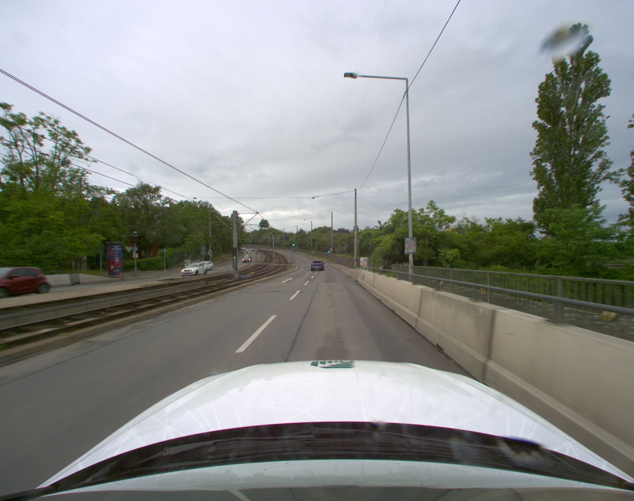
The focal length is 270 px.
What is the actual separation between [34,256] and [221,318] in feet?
78.2

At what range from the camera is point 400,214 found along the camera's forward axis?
2108 cm

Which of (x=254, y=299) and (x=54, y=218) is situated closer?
(x=254, y=299)

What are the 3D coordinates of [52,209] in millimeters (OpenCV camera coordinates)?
(-23117, -3487, 24712)

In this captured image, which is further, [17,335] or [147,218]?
[147,218]

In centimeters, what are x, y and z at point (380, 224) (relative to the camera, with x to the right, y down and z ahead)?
(1014, -405, 4213)

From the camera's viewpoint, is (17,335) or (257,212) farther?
(257,212)

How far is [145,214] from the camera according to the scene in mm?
55677

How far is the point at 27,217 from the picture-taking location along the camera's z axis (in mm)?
24711

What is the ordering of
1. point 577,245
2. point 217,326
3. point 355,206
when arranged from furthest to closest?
point 355,206, point 577,245, point 217,326

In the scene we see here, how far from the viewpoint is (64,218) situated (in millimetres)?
27206

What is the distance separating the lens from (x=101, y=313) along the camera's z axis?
8933 millimetres

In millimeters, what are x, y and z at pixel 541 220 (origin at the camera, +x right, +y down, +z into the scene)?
(26522, -3486, 30515)

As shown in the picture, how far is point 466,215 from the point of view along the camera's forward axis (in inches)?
1163

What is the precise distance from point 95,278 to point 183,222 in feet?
171

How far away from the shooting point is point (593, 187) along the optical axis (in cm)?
2902

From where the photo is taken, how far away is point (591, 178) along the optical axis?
27.8 meters

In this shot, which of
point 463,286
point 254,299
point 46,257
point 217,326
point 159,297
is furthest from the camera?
point 46,257

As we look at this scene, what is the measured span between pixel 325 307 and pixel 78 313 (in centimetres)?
810

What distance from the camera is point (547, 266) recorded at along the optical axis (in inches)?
829

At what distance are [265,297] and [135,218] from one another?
56137 millimetres

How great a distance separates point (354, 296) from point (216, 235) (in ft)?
203

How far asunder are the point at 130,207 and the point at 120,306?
182 feet
